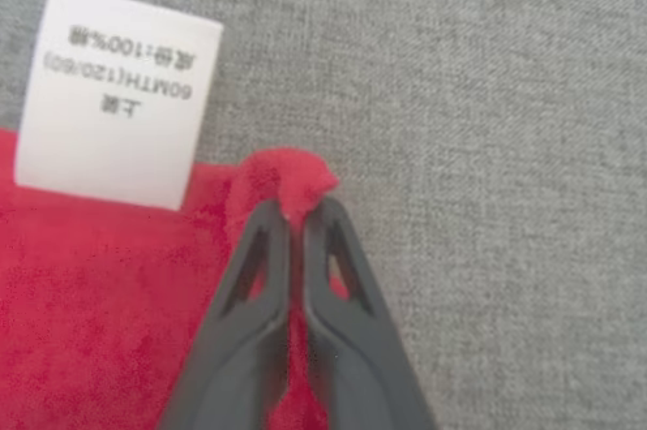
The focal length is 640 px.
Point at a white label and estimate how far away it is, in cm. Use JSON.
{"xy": [124, 51], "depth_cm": 9.1}
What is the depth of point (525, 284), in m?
0.114
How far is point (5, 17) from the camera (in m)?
0.117
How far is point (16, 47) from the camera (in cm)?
11.6
